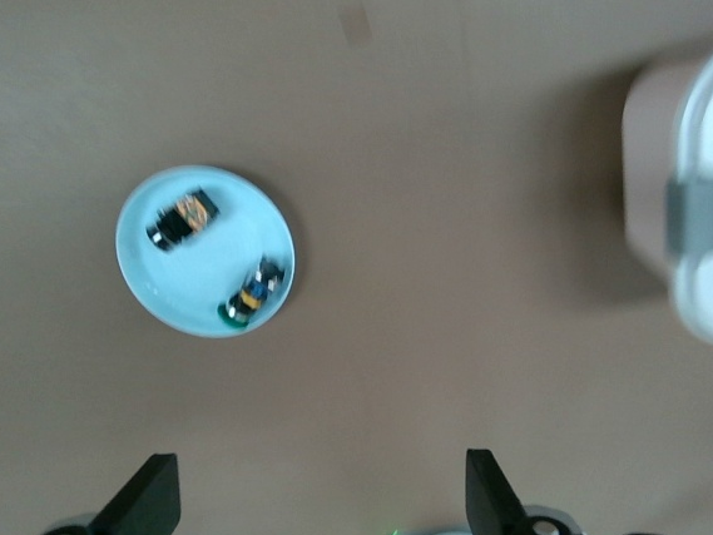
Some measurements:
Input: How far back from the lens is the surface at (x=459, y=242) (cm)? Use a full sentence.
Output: The surface at (x=459, y=242) has a depth from the camera of 51.6 cm.
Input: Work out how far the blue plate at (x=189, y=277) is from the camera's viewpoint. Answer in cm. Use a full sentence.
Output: The distance between the lens and the blue plate at (x=189, y=277) is 53.0 cm.
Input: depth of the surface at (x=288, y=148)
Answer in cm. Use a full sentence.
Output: The estimated depth of the surface at (x=288, y=148) from the camera is 48.2 cm.
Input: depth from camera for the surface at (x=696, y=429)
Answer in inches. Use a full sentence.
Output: The distance between the lens and the surface at (x=696, y=429) is 23.8 in.
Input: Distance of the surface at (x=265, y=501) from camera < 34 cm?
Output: no
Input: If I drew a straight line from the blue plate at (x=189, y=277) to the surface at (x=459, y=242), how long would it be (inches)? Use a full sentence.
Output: Measured in 3D, the distance from the blue plate at (x=189, y=277) to the surface at (x=459, y=242) is 11.6 in.
